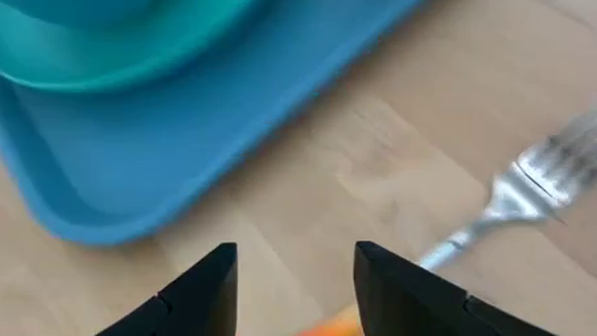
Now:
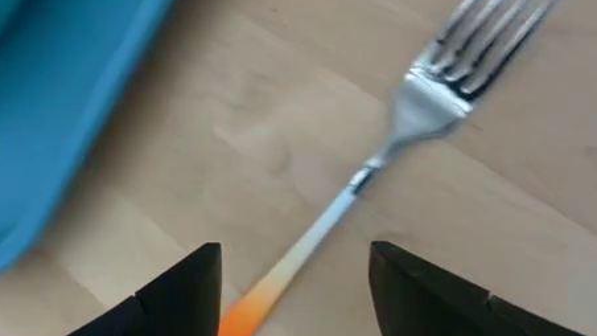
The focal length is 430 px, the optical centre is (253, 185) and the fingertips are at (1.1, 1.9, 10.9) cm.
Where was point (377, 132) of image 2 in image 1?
[476, 208]
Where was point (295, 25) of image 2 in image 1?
[421, 115]
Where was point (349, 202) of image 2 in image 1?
[444, 257]
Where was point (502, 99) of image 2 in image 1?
[589, 207]
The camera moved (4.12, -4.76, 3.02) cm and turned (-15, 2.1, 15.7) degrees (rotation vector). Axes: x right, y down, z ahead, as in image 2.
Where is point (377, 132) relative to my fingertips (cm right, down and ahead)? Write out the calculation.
Same point in image 1: (476, 208)
Lens distortion: small
With the camera's turn undone = (476, 208) rotated by (15, -2.1, -15.7) degrees = (447, 35)
Shift in y = 35 - 132 = -97 px
Pixels from centre = 35 - 185 = -150 px
Depth = (focal length * move down - pixels from centre * move ahead) / shift = (430 * (-4.76) - (-150) * 3.02) / (-97) = (-2046.8 - (-453)) / (-97) = -1593.8 / (-97) = 16.4 cm
Right of the camera = (x - centre x) * depth / focal length = (377 - 253) * 16.4 / 430 = 4.7 cm
Down from the camera = (y - centre y) * depth / focal length = (132 - 185) * 16.4 / 430 = -2.0 cm
Offset = (right, down, depth) - fingertips = (4.7, -2.0, 16.4) - (1.1, 1.9, 10.9) = (3.6, -3.9, 5.5) cm
Is that point where the fingertips would close? no
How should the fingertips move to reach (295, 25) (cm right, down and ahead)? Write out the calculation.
Same point in image 1: (421, 115)
Lens distortion: small
With the camera's turn undone = (421, 115) rotated by (15, -2.1, -15.7) degrees = (375, -52)
Shift in x = 375 - 295 = 80 px
Pixels from centre = 375 - 253 = 122 px
Depth = (focal length * move right - pixels from centre * move ahead) / shift = (430 * 4.12 - 122 * 3.02) / 80 = (1771.6 - 368.44) / 80 = 1403.16 / 80 = 17.5 cm
Right of the camera = (x - centre x) * depth / focal length = (295 - 253) * 17.5 / 430 = 1.7 cm
Down from the camera = (y - centre y) * depth / focal length = (25 - 185) * 17.5 / 430 = -6.5 cm
Offset = (right, down, depth) - fingertips = (1.7, -6.5, 17.5) - (1.1, 1.9, 10.9) = (0.6, -8.4, 6.6) cm
Is that point where the fingertips would close? no
